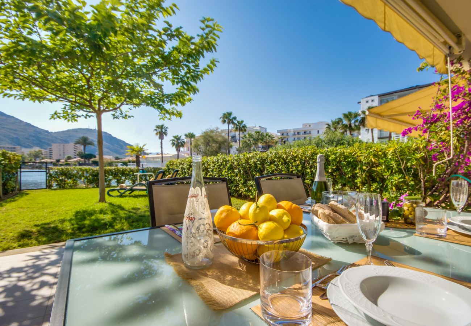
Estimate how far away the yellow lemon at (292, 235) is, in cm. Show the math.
Edge pixels: (294, 224), (294, 251)
Real size ≈ 8.9 cm
Apparent size = 251 − 224 = 27 px
Focal length ≈ 210 px
Depth = focal length × real size ÷ apparent size = 210 × 8.9 ÷ 27 = 69.2 cm
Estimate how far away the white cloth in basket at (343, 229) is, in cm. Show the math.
Edge pixels: (311, 220), (384, 228)
Real size ≈ 31.2 cm
Apparent size = √((384 − 311)² + (228 − 220)²) = 73 px
Depth = focal length × real size ÷ apparent size = 210 × 31.2 ÷ 73 = 89.8 cm
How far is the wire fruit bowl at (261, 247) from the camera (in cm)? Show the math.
Edge pixels: (220, 239), (306, 234)
Real size ≈ 27.3 cm
Apparent size = √((306 − 220)² + (239 − 234)²) = 86 px
Depth = focal length × real size ÷ apparent size = 210 × 27.3 ÷ 86 = 66.7 cm
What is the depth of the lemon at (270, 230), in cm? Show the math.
Edge pixels: (257, 230), (283, 230)
Real size ≈ 8.0 cm
Apparent size = 283 − 257 = 26 px
Depth = focal length × real size ÷ apparent size = 210 × 8.0 ÷ 26 = 64.6 cm
